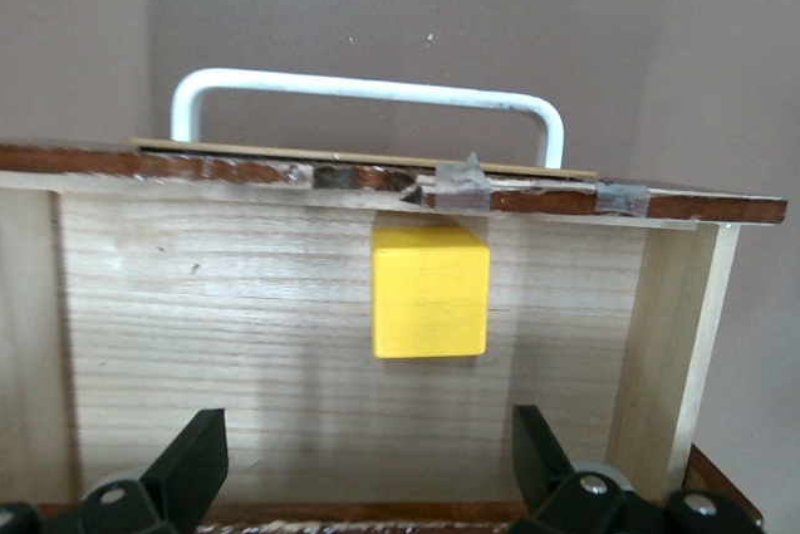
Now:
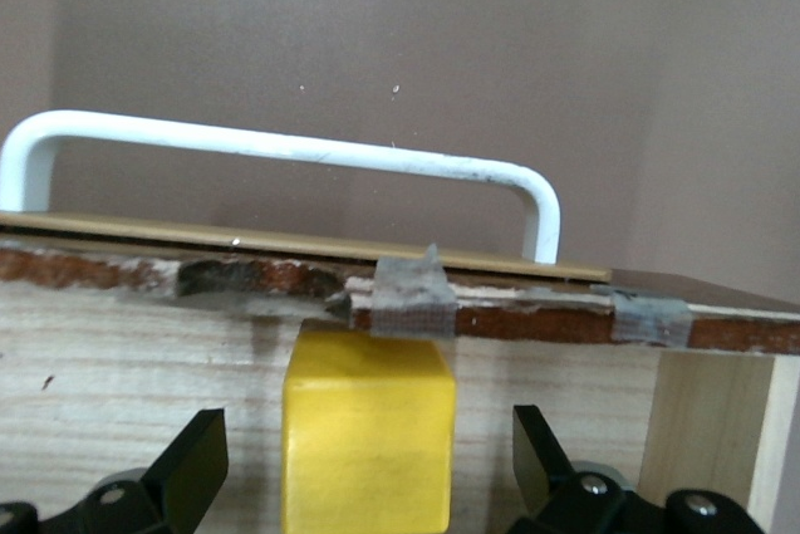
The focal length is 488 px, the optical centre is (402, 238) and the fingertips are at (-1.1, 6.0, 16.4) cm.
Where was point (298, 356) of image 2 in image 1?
[378, 238]
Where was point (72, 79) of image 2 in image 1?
[163, 40]
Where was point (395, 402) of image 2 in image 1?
[448, 263]
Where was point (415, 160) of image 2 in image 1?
[457, 94]
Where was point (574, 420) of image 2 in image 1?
[577, 293]
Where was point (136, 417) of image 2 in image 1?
[256, 293]
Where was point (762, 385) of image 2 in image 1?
[710, 251]
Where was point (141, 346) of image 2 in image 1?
[257, 241]
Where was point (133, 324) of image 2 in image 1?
[252, 226]
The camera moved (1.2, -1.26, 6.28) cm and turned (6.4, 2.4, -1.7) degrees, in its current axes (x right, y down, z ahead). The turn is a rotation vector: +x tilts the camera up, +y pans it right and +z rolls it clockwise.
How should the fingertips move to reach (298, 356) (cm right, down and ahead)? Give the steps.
In image 1: (378, 238)
Lens distortion: small
With the camera's turn undone = (378, 238) rotated by (-6.4, -2.4, 1.7) degrees = (356, 292)
Shift in y = 292 - 356 = -64 px
Pixels from centre = 292 - 238 = 54 px
Depth = (focal length × move down - pixels from centre × move ahead) / shift = (488 × (-1.26) - 54 × 6.28) / (-64) = (-614.88 - 339.12) / (-64) = -954 / (-64) = 14.9 cm
Right of the camera = (x - centre x) × depth / focal length = (298 - 402) × 14.9 / 488 = -3.2 cm
Down from the camera = (y - centre y) × depth / focal length = (356 - 238) × 14.9 / 488 = 3.6 cm
Offset = (right, down, depth) - fingertips = (-3.2, 3.6, 14.9) - (-1.1, 6.0, 16.4) = (-2.1, -2.4, -1.5) cm
Is that point where the fingertips would close? no
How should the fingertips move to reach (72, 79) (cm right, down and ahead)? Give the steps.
In image 1: (163, 40)
Lens distortion: small
With the camera's turn undone = (163, 40) rotated by (-6.4, -2.4, 1.7) degrees = (152, 91)
Shift in x = 152 - 72 = 80 px
Pixels from centre = 152 - 402 = -250 px
Depth = (focal length × move right - pixels from centre × move ahead) / shift = (488 × 1.2 - (-250) × 6.28) / 80 = (585.6 - (-1570)) / 80 = 2155.6 / 80 = 26.9 cm
Right of the camera ≈ -18.4 cm
Down from the camera ≈ -8.9 cm
Offset = (right, down, depth) - fingertips = (-18.4, -8.9, 26.9) - (-1.1, 6.0, 16.4) = (-17.3, -14.9, 10.5) cm
Is that point where the fingertips would close? no
